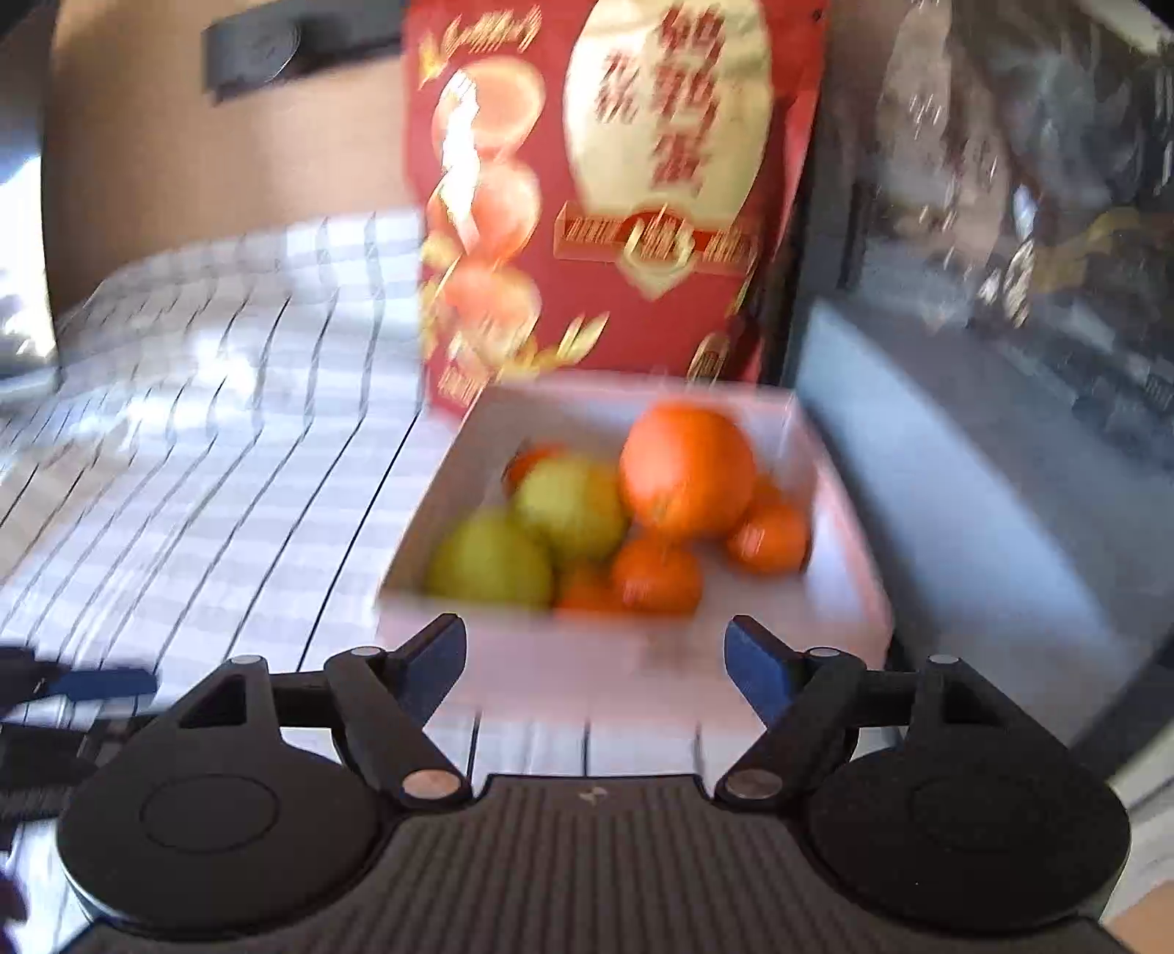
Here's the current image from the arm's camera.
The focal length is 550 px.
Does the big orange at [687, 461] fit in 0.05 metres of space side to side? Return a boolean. False
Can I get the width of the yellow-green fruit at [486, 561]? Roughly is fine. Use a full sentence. The true width of the yellow-green fruit at [486, 561] is 0.05 metres.
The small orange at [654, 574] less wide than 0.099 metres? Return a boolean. True
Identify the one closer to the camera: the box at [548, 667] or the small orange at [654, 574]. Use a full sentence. Of the box at [548, 667] and the small orange at [654, 574], the shallower in depth is the box.
